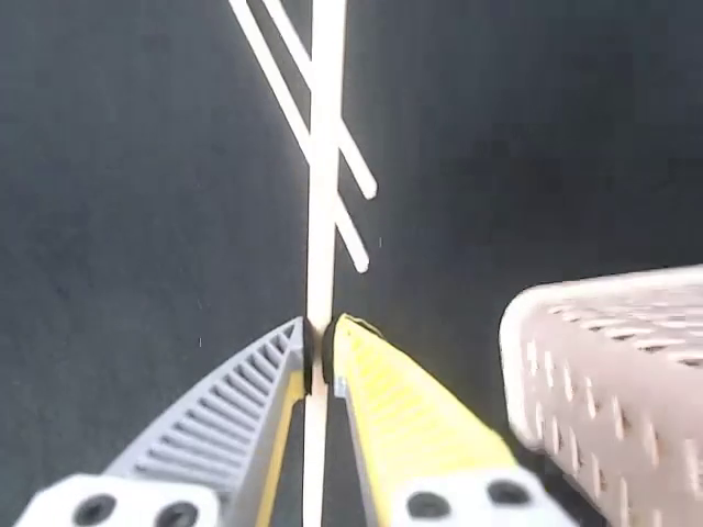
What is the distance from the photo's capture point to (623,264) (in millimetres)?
246

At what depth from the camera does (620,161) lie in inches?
9.54

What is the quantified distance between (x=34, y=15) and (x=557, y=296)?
27.1 cm

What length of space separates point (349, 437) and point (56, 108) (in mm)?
203

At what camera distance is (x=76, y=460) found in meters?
0.237

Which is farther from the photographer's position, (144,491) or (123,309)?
(123,309)

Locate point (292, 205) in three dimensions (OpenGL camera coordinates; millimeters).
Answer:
(-22, 24, -233)

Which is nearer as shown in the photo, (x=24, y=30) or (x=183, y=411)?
(x=183, y=411)

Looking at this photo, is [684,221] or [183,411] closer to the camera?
[183,411]

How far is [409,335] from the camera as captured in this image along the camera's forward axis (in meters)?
0.239

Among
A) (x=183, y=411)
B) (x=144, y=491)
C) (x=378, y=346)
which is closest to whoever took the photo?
(x=144, y=491)

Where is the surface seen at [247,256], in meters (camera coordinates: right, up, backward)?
(-0.043, 0.000, -0.234)

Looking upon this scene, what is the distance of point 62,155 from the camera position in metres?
0.230

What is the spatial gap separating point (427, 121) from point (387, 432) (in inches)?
6.77

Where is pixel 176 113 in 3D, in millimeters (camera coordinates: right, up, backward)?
(-75, 65, -229)

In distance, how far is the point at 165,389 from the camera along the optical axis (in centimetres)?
23.6

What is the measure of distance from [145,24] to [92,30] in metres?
0.024

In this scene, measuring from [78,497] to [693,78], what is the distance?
295mm

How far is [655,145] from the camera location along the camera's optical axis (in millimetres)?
243

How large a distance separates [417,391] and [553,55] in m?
0.197

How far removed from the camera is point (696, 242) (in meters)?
0.248

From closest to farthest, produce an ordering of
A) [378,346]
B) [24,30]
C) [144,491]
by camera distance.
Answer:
[144,491] → [378,346] → [24,30]

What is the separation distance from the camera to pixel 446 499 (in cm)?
7.3
